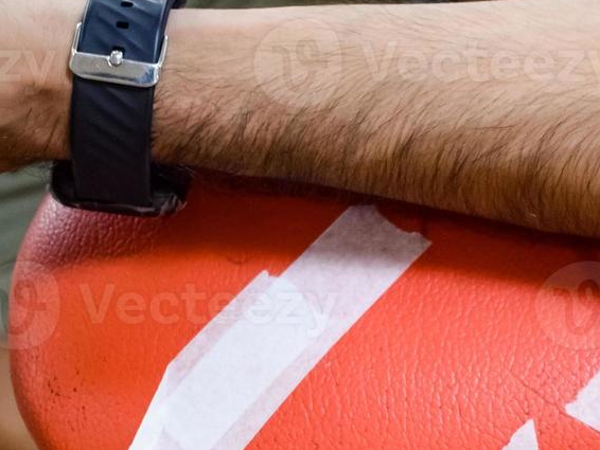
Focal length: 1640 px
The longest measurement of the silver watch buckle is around 3 cm.
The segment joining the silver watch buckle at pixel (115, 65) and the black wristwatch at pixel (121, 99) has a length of 1 cm.
